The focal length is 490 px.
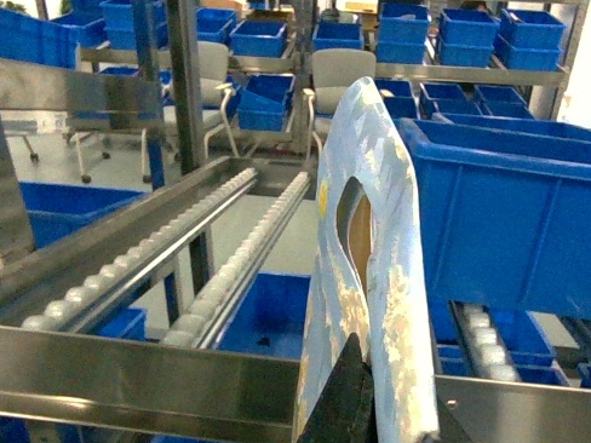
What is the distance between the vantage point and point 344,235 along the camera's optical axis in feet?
0.401

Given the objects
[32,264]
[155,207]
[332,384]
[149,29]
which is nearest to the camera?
[332,384]

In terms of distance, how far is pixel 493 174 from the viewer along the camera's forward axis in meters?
0.479

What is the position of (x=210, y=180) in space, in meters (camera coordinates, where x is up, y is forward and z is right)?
(0.096, 1.171, -0.200)

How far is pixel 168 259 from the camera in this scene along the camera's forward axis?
31.21 inches

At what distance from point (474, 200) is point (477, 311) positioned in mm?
155

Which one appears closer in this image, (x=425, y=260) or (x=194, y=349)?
(x=194, y=349)

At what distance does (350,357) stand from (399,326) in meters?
0.012

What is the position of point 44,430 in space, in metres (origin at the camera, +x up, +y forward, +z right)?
(-0.304, 0.715, -0.363)

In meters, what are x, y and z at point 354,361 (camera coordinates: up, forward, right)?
(-0.023, 0.079, 0.010)

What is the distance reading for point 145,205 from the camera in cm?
90.0

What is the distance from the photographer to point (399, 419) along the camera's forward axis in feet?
0.227

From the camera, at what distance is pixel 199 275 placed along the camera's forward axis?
1.298m

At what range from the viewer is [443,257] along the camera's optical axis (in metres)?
0.517

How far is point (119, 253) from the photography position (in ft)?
2.489

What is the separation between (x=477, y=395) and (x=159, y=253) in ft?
1.734

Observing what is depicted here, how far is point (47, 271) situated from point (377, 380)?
65.0cm

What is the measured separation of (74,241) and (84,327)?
174 mm

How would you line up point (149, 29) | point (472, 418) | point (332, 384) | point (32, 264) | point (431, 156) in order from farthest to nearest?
point (149, 29)
point (32, 264)
point (431, 156)
point (472, 418)
point (332, 384)

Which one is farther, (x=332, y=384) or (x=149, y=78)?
(x=149, y=78)

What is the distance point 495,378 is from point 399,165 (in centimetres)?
42.9

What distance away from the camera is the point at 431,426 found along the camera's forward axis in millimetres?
65

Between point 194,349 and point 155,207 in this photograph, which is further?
point 155,207
